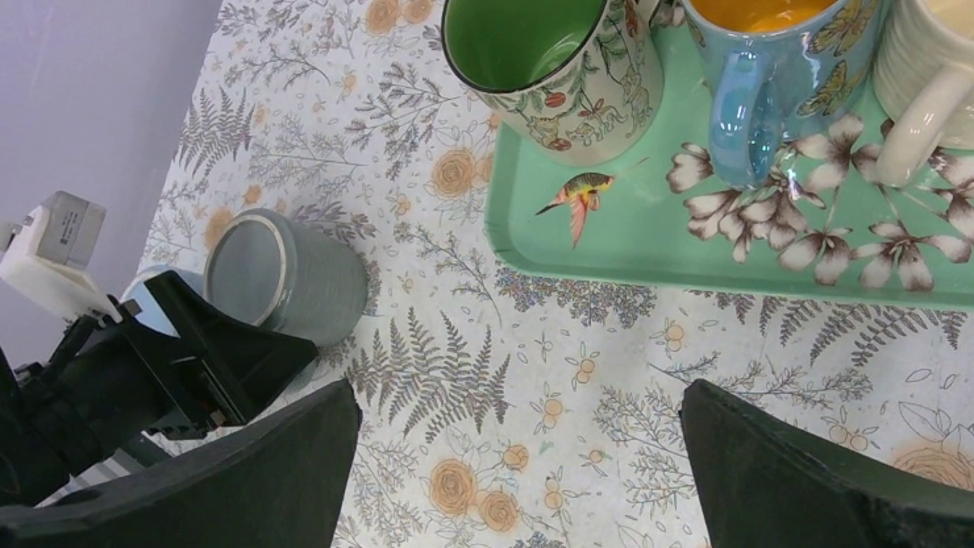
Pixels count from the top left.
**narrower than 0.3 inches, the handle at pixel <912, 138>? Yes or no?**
No.

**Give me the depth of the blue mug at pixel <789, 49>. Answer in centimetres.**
24.1 centimetres.

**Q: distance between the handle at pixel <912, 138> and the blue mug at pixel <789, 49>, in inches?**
2.7 inches.

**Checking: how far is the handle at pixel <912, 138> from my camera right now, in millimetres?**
247 millimetres.

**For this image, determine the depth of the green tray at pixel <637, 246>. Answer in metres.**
0.368 metres.

